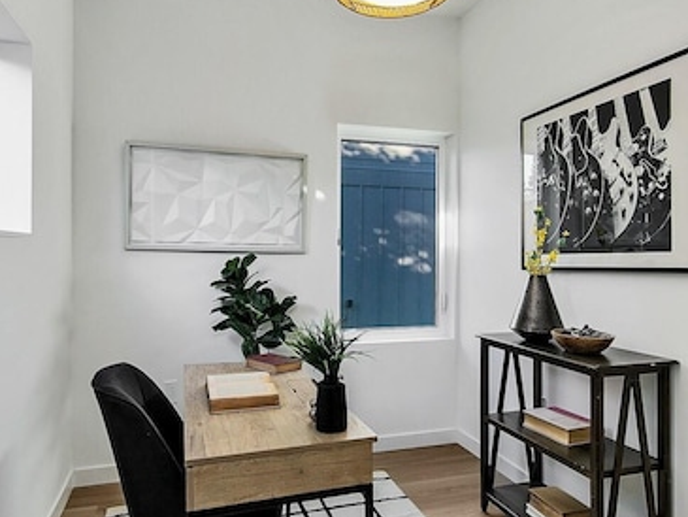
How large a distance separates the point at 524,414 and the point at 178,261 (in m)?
2.03

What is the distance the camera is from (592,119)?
2.42 metres

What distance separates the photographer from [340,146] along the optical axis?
348 cm

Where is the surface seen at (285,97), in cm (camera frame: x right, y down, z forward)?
(-36, -97, 328)

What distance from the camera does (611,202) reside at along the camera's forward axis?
2.31 metres

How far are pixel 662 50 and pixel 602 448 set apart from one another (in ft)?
5.02

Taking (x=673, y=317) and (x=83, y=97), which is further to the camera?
(x=83, y=97)

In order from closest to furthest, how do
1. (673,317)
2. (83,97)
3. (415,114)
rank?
(673,317), (83,97), (415,114)

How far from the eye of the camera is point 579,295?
98.1 inches

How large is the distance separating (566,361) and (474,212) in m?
1.54

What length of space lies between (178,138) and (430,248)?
5.85 ft

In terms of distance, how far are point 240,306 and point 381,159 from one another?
4.80ft

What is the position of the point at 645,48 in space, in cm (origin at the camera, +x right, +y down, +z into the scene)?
(120, -83, 220)

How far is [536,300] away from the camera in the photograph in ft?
7.78

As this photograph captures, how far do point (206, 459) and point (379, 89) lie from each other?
2.77 meters

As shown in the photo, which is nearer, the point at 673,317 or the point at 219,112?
the point at 673,317

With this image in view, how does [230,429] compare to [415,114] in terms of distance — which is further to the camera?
[415,114]

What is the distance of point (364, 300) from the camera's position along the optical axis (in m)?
3.52

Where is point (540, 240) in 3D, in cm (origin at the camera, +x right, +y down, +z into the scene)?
(90, -7, 247)

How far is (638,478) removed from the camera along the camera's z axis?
213 cm

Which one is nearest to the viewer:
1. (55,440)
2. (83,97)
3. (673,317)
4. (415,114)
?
(673,317)

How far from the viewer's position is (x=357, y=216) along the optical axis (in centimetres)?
352

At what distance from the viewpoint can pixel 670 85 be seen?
2.06 m
